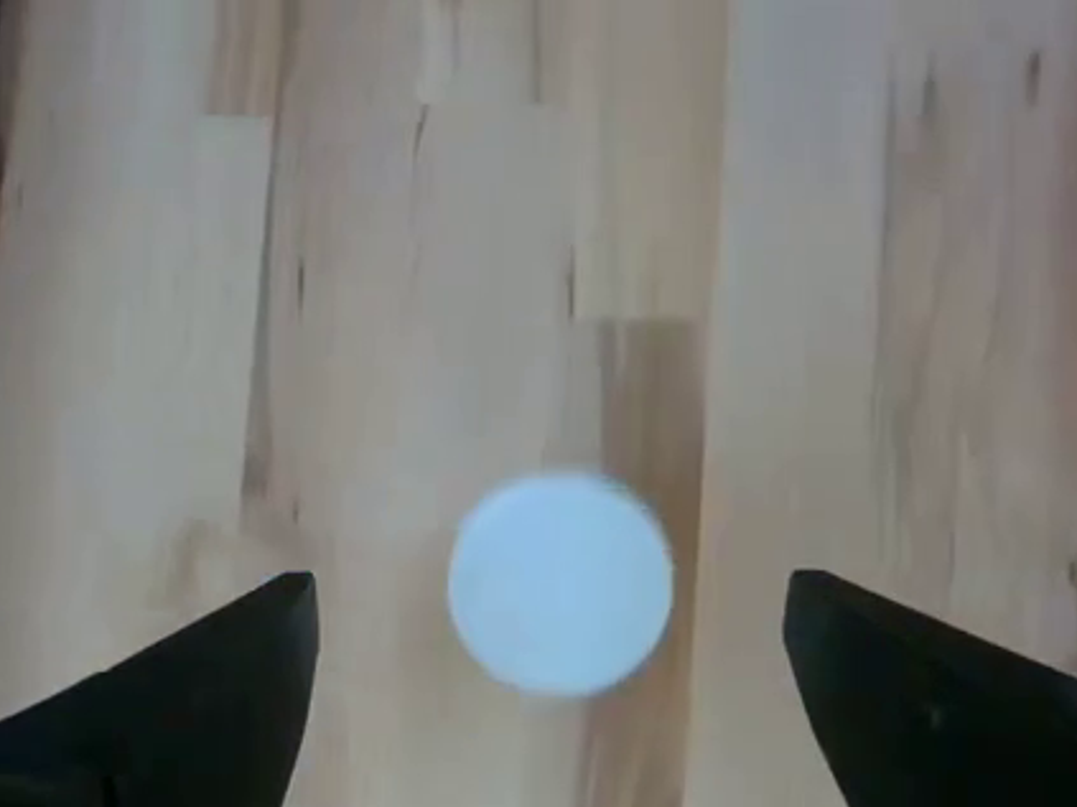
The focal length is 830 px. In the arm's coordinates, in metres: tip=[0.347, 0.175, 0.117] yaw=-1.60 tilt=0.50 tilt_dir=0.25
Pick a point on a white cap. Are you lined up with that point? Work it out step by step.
White cap: at (561, 558)
Going straight down, the gripper lands at: (579, 597)
Error right in the image ≈ -0.003 m
Error up in the image ≈ 0.008 m
Image right, in the arm's axes = (cos(yaw), sin(yaw)) = (cos(-1.60), sin(-1.60)) = (-0.029, -1.000)
Image up, in the arm's axes = (-sin(yaw), cos(yaw)) = (1.000, -0.029)
Move = error right * image right + error up * image up = -0.003 * (-0.029, -1.000) + 0.008 * (1.000, -0.029) = (0.008, 0.003) m
Target = tip + move = (0.347, 0.175) + (0.008, 0.003) = (0.355, 0.178) m
Distance to move = sqrt(0.008^2 + 0.003^2) = 0.009 m
Lined up (within 0.02 m)? 0.009 < 0.02, so yes
